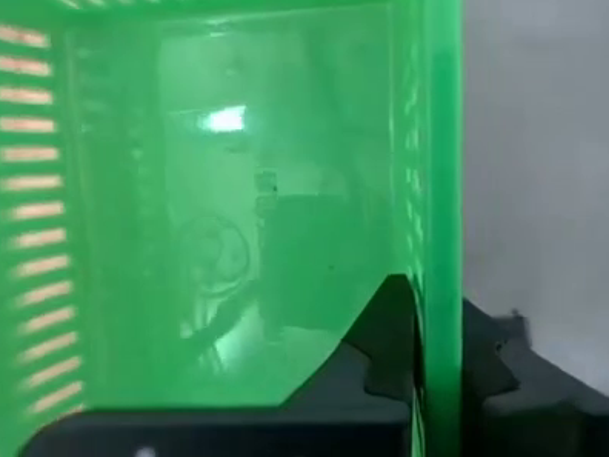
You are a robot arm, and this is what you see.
The z-distance from the camera to the surface at (503, 336) is 7.2 centimetres.
Of the surface at (234, 31) and the surface at (474, 337), the more remote from the camera is the surface at (234, 31).
In the real scene, the surface at (283, 299) and the surface at (125, 180) are separated by 8.4 centimetres, point to point.
The range from the camera to the surface at (26, 210) is 20.7 centimetres.
The z-distance from the camera to the surface at (125, 180) is 21.9 centimetres.
The distance from the surface at (503, 336) to the surface at (234, 31) is 17.2 centimetres.
